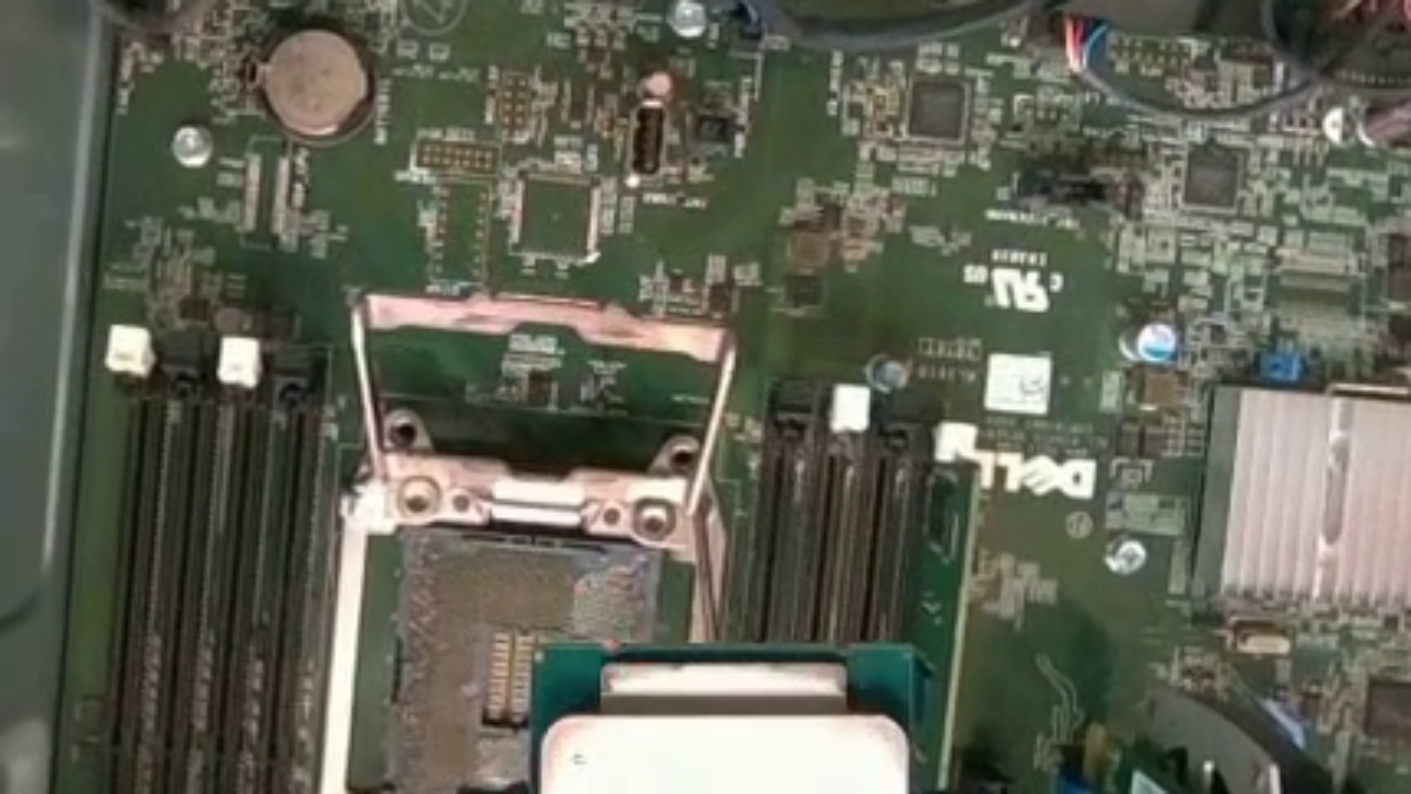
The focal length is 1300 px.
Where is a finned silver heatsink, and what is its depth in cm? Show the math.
Position in the image: (1330, 500)
Edge pixels: (1310, 612), (1331, 393)
Span in the image = sqrt((1331 - 1310)^2 + (612 - 393)^2) = 220 px
True span ≈ 4.5 cm
Distance = focal length * true span / span in the image = 1300 * 4.5 / 220 = 26.6 cm
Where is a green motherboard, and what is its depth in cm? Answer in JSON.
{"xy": [1048, 198], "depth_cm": 26.2}
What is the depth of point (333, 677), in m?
0.263
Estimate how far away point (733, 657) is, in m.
0.151
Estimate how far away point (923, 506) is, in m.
0.260
